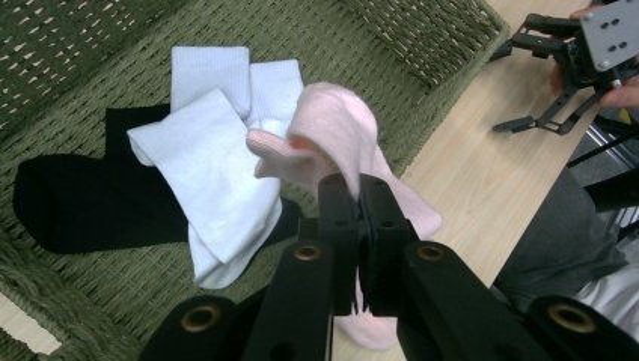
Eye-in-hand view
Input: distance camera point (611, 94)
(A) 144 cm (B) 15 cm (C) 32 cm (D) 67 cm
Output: C
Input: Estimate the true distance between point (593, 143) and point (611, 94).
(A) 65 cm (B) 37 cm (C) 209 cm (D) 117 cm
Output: D
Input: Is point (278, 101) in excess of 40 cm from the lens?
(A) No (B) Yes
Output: A
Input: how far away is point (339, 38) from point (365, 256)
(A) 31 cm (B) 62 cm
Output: A
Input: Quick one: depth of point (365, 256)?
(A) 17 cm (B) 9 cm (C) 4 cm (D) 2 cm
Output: B
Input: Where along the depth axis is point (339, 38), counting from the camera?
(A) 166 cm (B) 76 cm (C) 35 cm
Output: C
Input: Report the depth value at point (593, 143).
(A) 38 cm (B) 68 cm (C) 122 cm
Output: C
